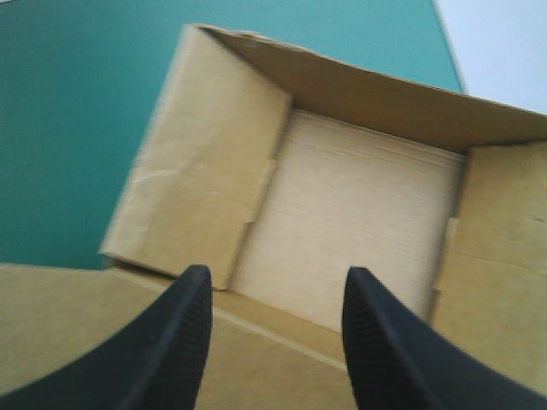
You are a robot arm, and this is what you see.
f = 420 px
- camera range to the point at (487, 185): 32.8 cm
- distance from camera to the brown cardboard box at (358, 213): 37.0 cm
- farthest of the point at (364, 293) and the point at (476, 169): the point at (476, 169)
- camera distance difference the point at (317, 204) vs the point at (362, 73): 10.1 cm
